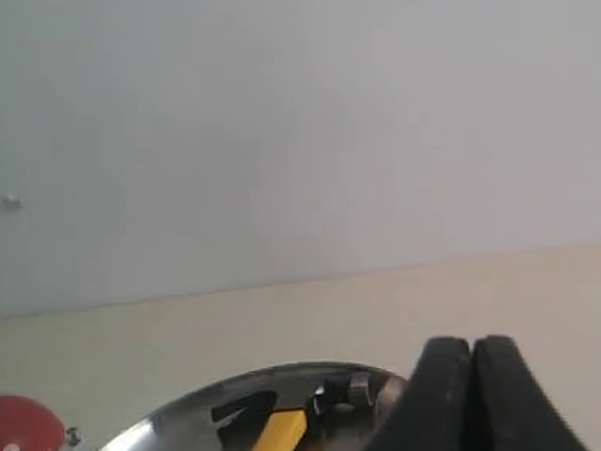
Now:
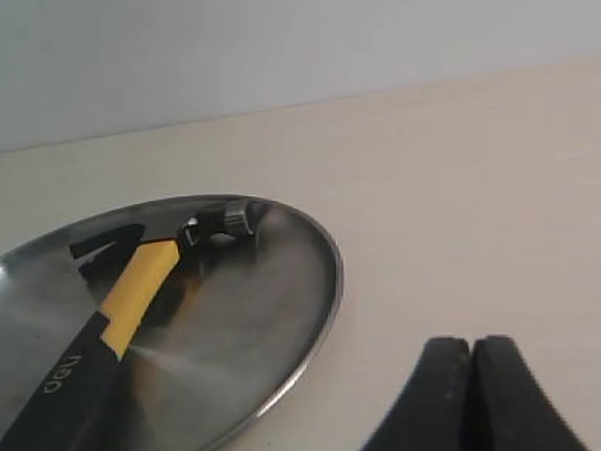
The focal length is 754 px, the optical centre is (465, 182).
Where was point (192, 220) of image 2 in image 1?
[319, 389]
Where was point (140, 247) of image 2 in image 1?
[273, 416]
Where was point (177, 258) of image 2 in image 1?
[304, 428]
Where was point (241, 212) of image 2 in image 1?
[364, 384]
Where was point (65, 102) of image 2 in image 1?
[210, 259]
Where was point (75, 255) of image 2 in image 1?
[215, 418]
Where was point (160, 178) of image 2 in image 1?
[290, 340]
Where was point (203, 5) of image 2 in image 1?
[337, 179]
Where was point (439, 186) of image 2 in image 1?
[548, 369]
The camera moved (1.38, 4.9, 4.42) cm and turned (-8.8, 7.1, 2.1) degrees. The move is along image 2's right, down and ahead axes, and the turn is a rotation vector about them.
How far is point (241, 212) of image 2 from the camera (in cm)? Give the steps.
Match in image 1: (364, 384)
Lens distortion: small
Corrected for the turn = (364, 384) rotated by (8.8, -7.1, -2.1) degrees = (276, 272)
Disparity in y = 272 − 212 = 60 px
Pixels from centre = 272 − 182 = 90 px
Depth = (focal length × move down − pixels from centre × move ahead) ÷ disparity = (754 × 4.9 − 90 × 4.42) ÷ 60 = (3694.6 − 397.8) ÷ 60 = 3296.8 ÷ 60 = 54.9 cm
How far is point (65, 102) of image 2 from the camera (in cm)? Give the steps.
Match in image 1: (210, 259)
Lens distortion: small
Corrected for the turn = (210, 259) rotated by (8.8, -7.1, -2.1) degrees = (103, 155)
Disparity in y = 155 − 102 = 53 px
Pixels from centre = 155 − 182 = -27 px
Depth = (focal length × move down − pixels from centre × move ahead) ÷ disparity = (754 × 4.9 − (-27) × 4.42) ÷ 53 = (3694.6 − (-119.34)) ÷ 53 = 3813.94 ÷ 53 = 72.0 cm
